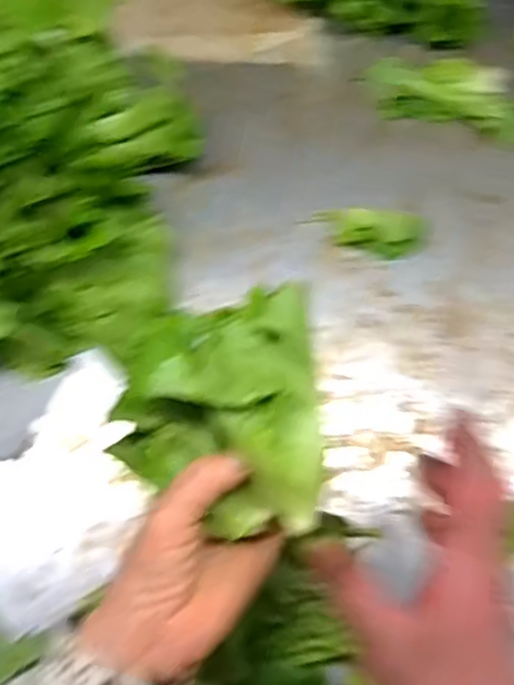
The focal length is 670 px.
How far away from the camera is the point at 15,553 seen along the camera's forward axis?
52.4cm

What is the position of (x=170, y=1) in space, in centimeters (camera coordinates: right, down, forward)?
(-9.4, -37.2, 69.3)

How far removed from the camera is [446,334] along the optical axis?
1.845ft

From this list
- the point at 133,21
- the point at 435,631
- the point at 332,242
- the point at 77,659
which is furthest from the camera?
the point at 133,21

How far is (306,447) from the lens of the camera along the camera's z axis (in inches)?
14.47

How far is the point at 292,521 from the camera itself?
1.221 feet

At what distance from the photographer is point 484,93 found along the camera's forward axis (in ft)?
2.062

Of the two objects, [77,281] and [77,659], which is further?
[77,281]

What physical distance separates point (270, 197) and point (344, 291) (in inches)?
4.52

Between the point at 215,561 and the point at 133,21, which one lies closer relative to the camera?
the point at 215,561

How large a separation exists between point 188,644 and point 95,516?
18.5 centimetres

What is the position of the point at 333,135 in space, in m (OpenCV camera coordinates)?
(0.074, -0.199, 0.620)

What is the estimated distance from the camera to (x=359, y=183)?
0.608 metres

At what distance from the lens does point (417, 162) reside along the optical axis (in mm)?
605

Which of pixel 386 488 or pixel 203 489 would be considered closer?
pixel 203 489

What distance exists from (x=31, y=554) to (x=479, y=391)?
1.192 feet

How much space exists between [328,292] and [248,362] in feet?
0.755

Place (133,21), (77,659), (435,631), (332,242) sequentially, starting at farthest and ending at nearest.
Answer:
(133,21)
(332,242)
(77,659)
(435,631)

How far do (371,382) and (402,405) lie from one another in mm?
32

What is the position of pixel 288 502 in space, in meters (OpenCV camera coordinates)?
(0.018, 0.083, 0.370)

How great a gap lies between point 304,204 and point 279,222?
0.030m

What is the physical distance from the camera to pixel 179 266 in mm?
581

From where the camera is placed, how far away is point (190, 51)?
2.141ft
